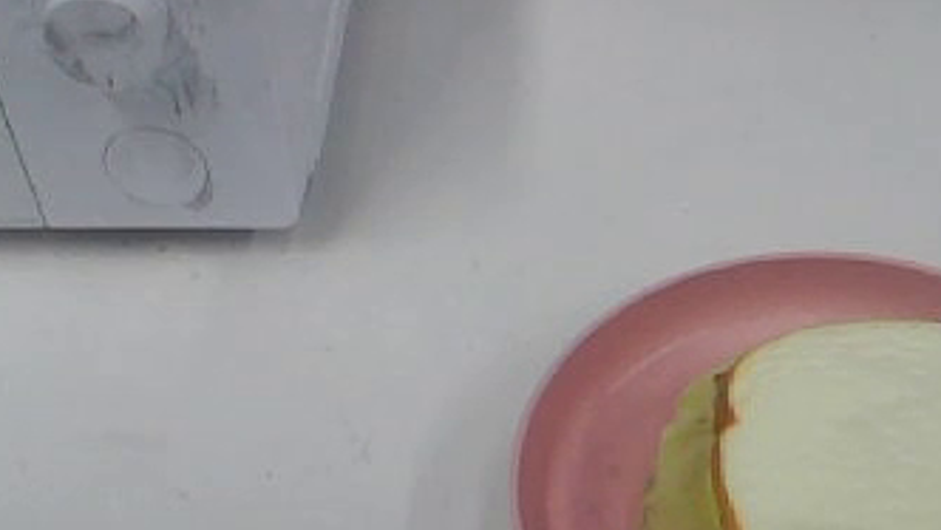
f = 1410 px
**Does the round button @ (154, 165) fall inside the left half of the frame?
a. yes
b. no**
a

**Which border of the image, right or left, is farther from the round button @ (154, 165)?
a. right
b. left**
a

